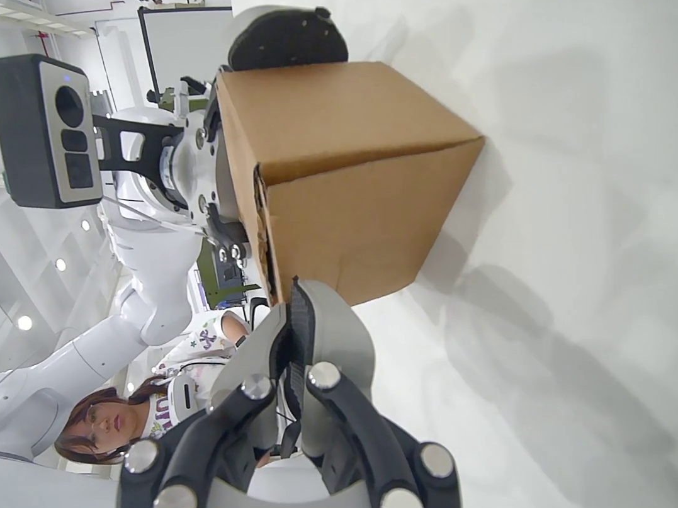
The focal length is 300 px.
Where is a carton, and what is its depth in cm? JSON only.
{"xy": [349, 172], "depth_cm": 9.3}
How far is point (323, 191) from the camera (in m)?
0.095
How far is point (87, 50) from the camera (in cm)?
470.6
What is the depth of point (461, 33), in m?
0.100
